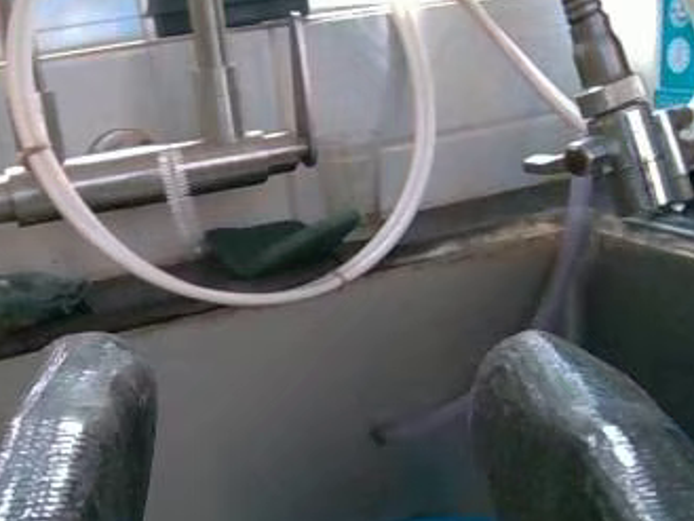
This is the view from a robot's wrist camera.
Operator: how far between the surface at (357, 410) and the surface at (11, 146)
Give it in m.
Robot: ~0.234 m
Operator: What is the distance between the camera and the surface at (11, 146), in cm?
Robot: ~41.6 cm
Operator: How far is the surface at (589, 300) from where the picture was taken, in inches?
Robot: ~19.7 in
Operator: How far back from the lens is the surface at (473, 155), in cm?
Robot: ~53.1 cm
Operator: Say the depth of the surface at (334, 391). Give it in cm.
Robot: ~46.8 cm
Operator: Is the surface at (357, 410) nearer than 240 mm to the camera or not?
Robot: No
